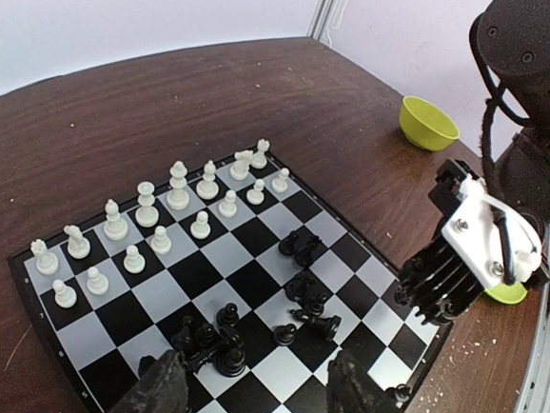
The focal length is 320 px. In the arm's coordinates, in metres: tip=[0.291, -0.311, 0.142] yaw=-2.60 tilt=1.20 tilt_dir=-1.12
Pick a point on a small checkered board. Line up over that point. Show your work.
Small checkered board: pixel (98, 339)
Going straight down, the gripper lands at: (215, 406)
Offset right in the picture ≈ -0.082 m
Offset up in the picture ≈ 0.033 m
Picture right, in the arm's axes = (cos(yaw), sin(yaw)) = (cos(-2.60), sin(-2.60)) = (-0.857, -0.516)
Picture up, in the arm's axes = (-sin(yaw), cos(yaw)) = (0.516, -0.857)
Move = offset right × picture right + offset up × picture up = -0.082 × (-0.857, -0.516) + 0.033 × (0.516, -0.857) = (0.087, 0.014) m
Target = tip + move = (0.291, -0.311) + (0.087, 0.014) = (0.378, -0.297) m
Length of the move = √(0.087² + 0.014²) = 0.088 m
Lined up already (within 0.02 m)? 0.088 ≥ 0.02, so no
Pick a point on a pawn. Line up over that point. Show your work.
Pawn: pixel (65, 293)
Going straight down, the gripper lands at: (215, 406)
Offset right in the picture ≈ -0.110 m
Offset up in the picture ≈ 0.057 m
Picture right, in the arm's axes = (cos(yaw), sin(yaw)) = (cos(-2.60), sin(-2.60)) = (-0.857, -0.516)
Picture up, in the arm's axes = (-sin(yaw), cos(yaw)) = (0.516, -0.857)
Move = offset right × picture right + offset up × picture up = -0.110 × (-0.857, -0.516) + 0.057 × (0.516, -0.857) = (0.124, 0.008) m
Target = tip + move = (0.291, -0.311) + (0.124, 0.008) = (0.415, -0.303) m
Length of the move = √(0.124² + 0.008²) = 0.124 m
Lined up already (within 0.02 m)? 0.124 ≥ 0.02, so no
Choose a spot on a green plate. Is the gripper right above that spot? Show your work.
Green plate: pixel (513, 295)
Going straight down, the gripper lands at: (215, 406)
Offset right in the picture ≈ 0.353 m
Offset up in the picture ≈ 0.097 m
Picture right, in the arm's axes = (cos(yaw), sin(yaw)) = (cos(-2.60), sin(-2.60)) = (-0.857, -0.516)
Picture up, in the arm's axes = (-sin(yaw), cos(yaw)) = (0.516, -0.857)
Move = offset right × picture right + offset up × picture up = 0.353 × (-0.857, -0.516) + 0.097 × (0.516, -0.857) = (-0.252, -0.265) m
Target = tip + move = (0.291, -0.311) + (-0.252, -0.265) = (0.039, -0.576) m
Length of the move = √((-0.252)² + (-0.265)²) = 0.366 m
Lined up (within 0.02 m)? 0.366 ≥ 0.02, so no
